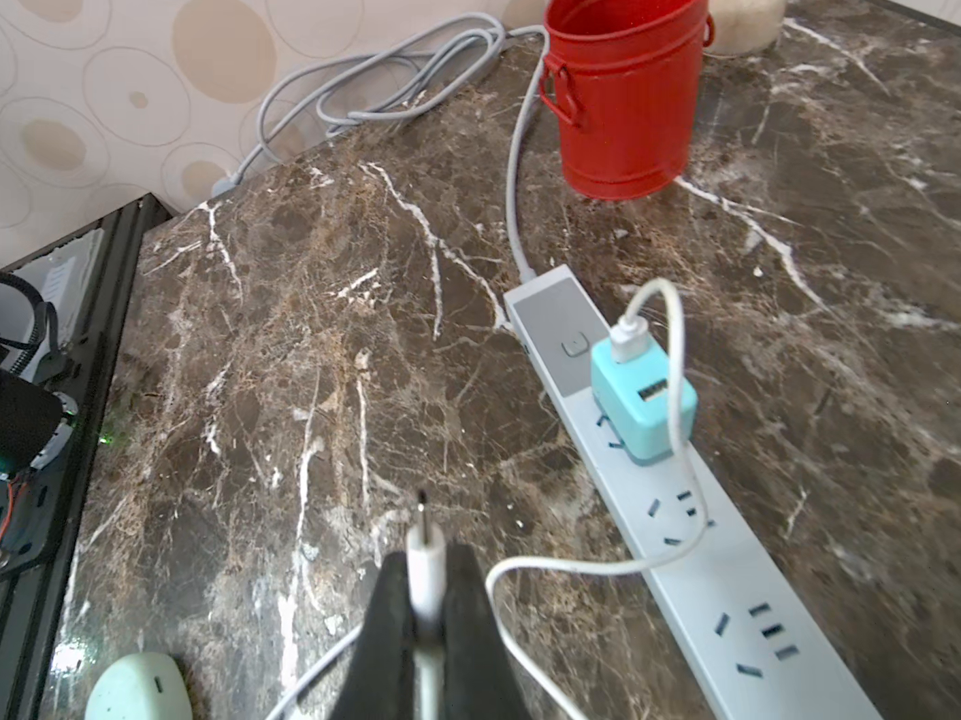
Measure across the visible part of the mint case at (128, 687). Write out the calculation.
True size ~ 4.5 cm
Edges: (94, 687), (186, 687)
Apparent size = 186 - 94 = 92 px
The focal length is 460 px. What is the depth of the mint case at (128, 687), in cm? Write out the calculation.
Distance = focal length * true size / apparent size = 460 * 4.5 / 92 = 22.5 cm
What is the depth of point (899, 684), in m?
0.17
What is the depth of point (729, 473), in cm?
22.2
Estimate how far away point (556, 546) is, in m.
0.23
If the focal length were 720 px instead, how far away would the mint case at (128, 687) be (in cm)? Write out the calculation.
Distance = focal length * true size / apparent size = 720 * 4.5 / 92 = 35.2 cm
